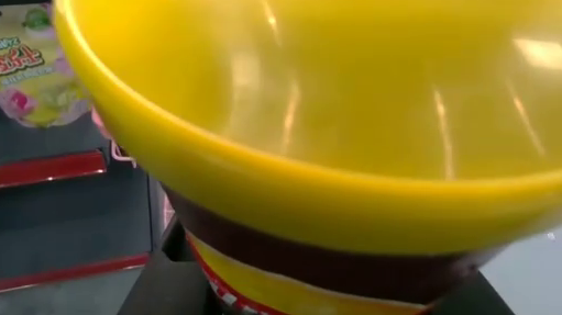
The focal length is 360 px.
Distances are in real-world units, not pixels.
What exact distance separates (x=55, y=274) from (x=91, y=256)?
105 mm

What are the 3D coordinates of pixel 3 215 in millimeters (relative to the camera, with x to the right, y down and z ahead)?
(-739, 156, 929)

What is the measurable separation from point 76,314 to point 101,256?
0.17 m

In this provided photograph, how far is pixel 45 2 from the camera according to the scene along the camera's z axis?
53.3cm

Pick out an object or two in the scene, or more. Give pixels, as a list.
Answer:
- yellow lid (333, 113)

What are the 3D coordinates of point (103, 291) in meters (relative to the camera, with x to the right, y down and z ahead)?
(-0.478, 0.362, 0.945)

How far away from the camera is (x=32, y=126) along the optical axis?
63.4 centimetres

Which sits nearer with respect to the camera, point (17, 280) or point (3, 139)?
point (3, 139)

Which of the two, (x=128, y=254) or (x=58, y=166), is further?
(x=128, y=254)

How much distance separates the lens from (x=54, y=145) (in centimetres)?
62.0

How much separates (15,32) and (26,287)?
2.300 ft

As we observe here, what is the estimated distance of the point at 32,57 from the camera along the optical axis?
1.803ft

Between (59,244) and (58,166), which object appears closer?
(58,166)

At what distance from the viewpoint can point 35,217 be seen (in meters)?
0.94

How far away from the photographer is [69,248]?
90.9cm

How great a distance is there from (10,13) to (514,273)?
55.97 inches

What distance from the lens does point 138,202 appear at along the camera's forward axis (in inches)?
38.91

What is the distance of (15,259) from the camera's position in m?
0.88
